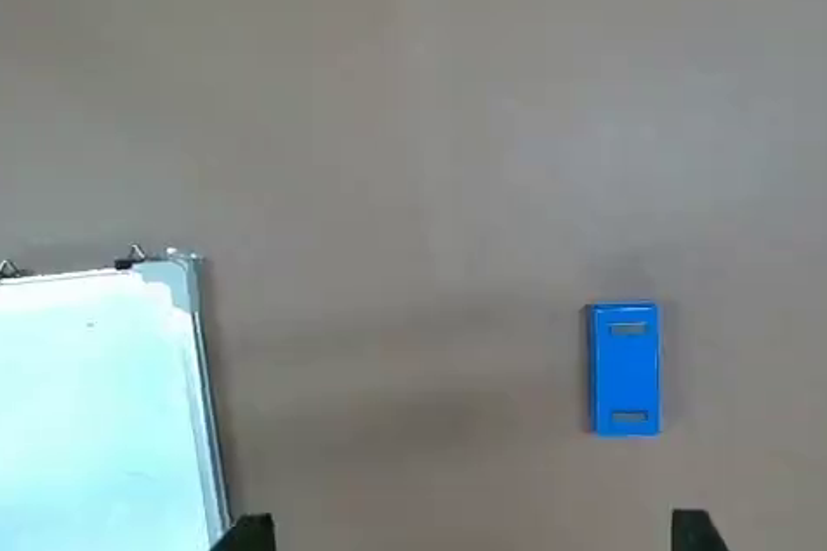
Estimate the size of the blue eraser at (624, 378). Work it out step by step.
True size ≈ 10.8 cm
Edges: (623, 303), (625, 435)
Size in pixels = sqrt((625 - 623)^2 + (435 - 303)^2) = 132 px
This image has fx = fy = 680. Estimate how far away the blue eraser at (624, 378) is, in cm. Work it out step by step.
Depth = focal length * true size / size in pixels = 680 * 10.8 / 132 = 55.6 cm
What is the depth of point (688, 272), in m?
0.56
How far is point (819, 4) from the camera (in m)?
0.54
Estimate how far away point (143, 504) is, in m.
0.59
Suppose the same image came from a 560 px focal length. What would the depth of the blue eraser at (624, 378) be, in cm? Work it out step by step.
Depth = focal length * true size / size in pixels = 560 * 10.8 / 132 = 45.8 cm
